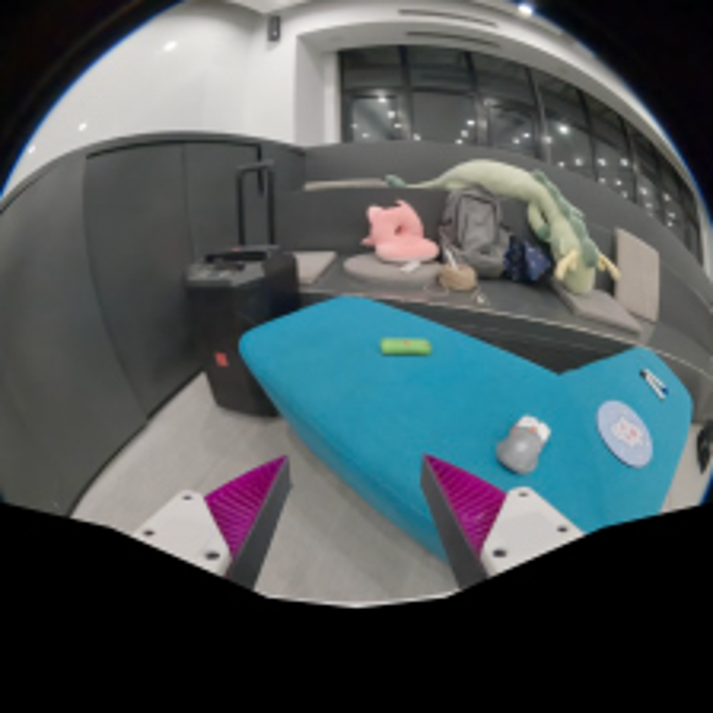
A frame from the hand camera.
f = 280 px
> In this picture, how far from the camera is the pink plush toy?
126.2 centimetres
> I'd like to know which is nearer the camera: the spot at pixel <485, 507> or the green plush toy at <542, 211>.
The spot at pixel <485, 507>
> Straight-line distance, the spot at pixel <342, 319> to the black suitcase at <237, 307>?
30.4 centimetres
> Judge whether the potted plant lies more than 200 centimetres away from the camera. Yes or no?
I'd need a view that shows the potted plant, and this one doesn't.
